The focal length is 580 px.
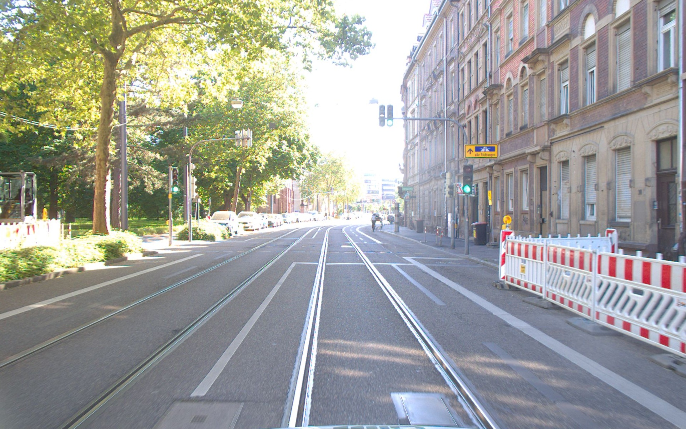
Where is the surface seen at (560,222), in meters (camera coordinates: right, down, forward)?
(7.31, 0.39, 19.94)

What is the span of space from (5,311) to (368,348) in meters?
6.23

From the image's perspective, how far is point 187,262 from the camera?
60.0 feet

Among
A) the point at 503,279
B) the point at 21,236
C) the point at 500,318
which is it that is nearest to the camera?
the point at 500,318

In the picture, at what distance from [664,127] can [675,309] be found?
8.82m

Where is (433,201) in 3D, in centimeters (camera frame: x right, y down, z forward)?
(654, -72, 4423)

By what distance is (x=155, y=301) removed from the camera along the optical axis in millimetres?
10049

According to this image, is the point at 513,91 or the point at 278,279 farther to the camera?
the point at 513,91

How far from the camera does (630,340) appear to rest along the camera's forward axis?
7.30m

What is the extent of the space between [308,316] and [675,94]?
393 inches

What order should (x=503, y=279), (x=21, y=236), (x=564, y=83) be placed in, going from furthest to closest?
(x=564, y=83)
(x=21, y=236)
(x=503, y=279)

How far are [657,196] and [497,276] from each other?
4.29 m

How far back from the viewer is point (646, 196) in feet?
47.3

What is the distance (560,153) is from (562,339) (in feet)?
45.6

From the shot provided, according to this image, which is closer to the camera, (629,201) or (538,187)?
(629,201)

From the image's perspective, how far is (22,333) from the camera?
7.47m

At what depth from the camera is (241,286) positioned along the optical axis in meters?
12.1

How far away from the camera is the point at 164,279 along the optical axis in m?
13.7

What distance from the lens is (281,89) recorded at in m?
44.9

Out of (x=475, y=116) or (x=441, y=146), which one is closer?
(x=475, y=116)

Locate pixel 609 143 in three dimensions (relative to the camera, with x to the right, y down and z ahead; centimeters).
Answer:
(737, -182, 1629)

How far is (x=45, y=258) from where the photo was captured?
13978 mm

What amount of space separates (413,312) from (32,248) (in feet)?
39.6
